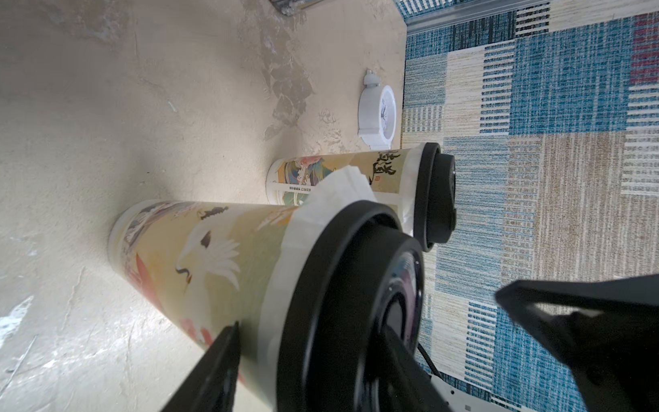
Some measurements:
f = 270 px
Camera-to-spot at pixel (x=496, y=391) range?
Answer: 755 mm
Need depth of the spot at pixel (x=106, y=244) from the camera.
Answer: 172 mm
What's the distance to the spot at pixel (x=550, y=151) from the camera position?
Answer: 652 mm
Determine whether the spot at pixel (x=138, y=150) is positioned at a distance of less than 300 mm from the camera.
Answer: Yes
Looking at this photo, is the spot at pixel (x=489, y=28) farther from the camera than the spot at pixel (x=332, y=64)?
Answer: Yes
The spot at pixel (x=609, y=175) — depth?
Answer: 610 mm
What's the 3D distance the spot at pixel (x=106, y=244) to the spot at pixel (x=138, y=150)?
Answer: 63 mm
